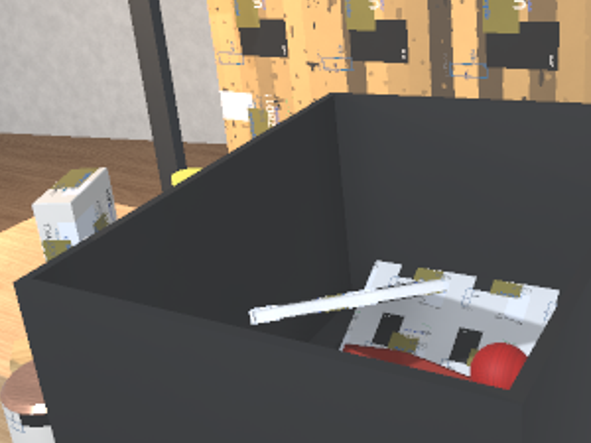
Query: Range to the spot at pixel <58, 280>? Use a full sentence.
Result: The z-distance from the camera to the spot at pixel <58, 280> is 51.1 centimetres.
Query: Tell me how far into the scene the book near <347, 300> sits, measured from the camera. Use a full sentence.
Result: The image puts the book near <347, 300> at a depth of 50.7 centimetres.
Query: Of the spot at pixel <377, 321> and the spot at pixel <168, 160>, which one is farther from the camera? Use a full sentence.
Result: Of the spot at pixel <168, 160> and the spot at pixel <377, 321>, the one with the larger depth is the spot at pixel <168, 160>.
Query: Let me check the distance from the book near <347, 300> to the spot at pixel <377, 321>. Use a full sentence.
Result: In the real scene, the book near <347, 300> and the spot at pixel <377, 321> are separated by 17.3 centimetres, point to point.
